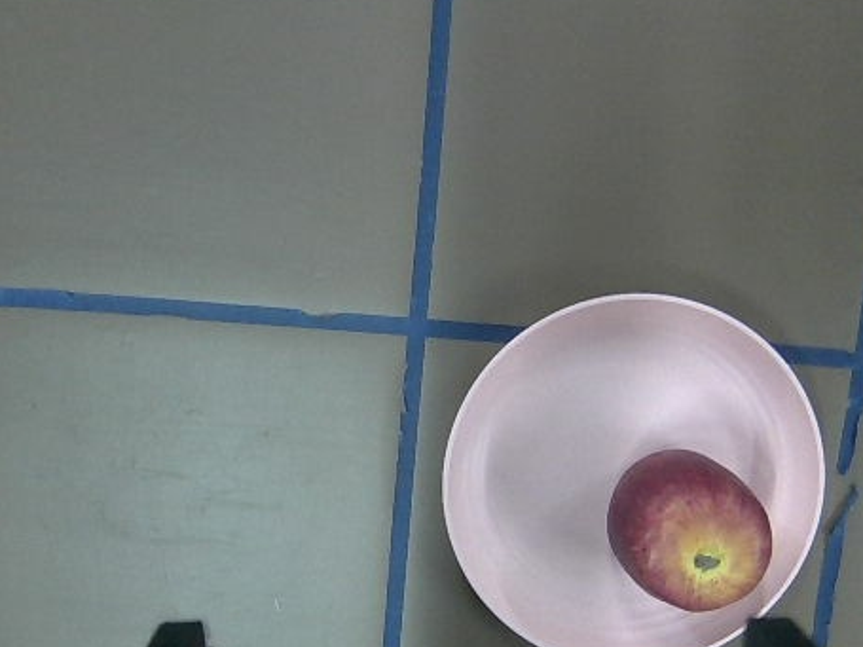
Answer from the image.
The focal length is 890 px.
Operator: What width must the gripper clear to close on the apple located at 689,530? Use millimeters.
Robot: 73
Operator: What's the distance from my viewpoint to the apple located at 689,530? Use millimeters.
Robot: 378
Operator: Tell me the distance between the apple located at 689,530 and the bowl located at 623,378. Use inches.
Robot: 3.4
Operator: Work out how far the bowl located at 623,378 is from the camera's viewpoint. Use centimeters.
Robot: 43.1
